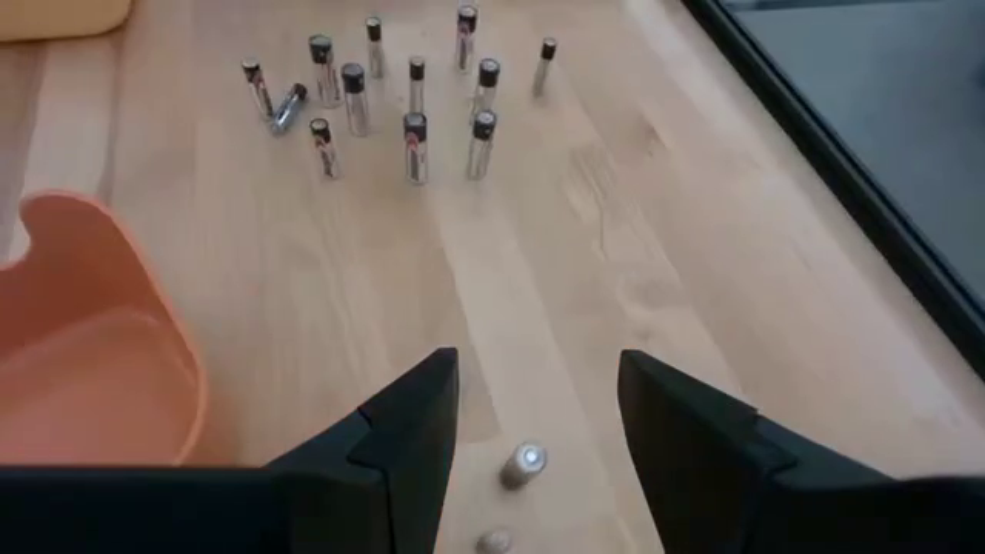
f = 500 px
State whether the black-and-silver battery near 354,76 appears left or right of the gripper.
left

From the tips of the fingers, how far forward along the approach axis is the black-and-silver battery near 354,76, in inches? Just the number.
9.5

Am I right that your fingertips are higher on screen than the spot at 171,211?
no

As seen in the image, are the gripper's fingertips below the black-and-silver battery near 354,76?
yes

